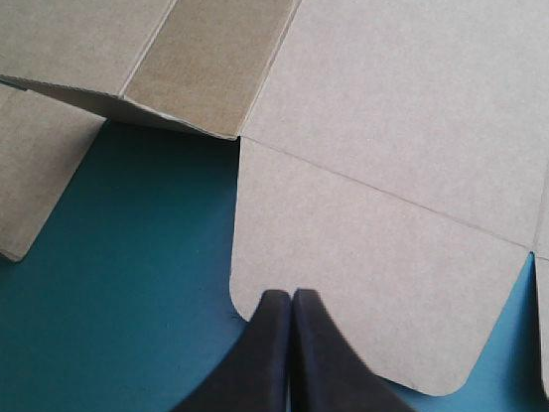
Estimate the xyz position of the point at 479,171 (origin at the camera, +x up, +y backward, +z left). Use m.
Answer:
(0.022, -0.310, -0.130)

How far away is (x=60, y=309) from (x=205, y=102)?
6.06 inches

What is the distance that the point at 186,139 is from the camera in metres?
0.326

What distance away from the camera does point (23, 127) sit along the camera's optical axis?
329mm

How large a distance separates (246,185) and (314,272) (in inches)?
2.72

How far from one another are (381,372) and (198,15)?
27.0cm

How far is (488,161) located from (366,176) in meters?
0.079

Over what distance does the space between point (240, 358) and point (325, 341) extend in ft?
0.054

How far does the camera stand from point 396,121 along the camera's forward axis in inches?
12.76

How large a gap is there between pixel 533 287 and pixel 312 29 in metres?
0.225

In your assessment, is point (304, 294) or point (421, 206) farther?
point (421, 206)

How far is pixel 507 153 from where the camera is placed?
0.315m

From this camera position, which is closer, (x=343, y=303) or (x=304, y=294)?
(x=304, y=294)

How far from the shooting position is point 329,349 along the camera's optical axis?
90mm

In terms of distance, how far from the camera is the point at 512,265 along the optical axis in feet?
0.942

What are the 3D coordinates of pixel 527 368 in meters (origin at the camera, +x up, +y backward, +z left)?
(-0.088, -0.267, -0.137)

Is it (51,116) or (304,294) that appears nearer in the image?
(304,294)

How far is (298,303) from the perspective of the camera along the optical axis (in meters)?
0.109

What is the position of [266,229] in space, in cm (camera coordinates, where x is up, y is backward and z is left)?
(-1.4, -29.6, 0.5)

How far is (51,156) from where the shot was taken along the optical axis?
1.053ft

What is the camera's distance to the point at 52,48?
1.106 ft
